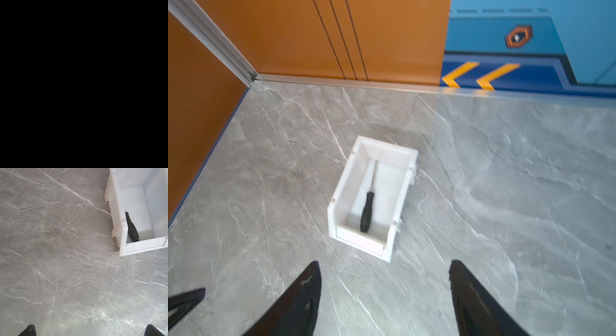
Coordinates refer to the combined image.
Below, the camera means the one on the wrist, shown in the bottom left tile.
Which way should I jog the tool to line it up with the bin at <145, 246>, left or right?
Right.
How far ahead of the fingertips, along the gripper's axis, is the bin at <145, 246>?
0.182 metres.
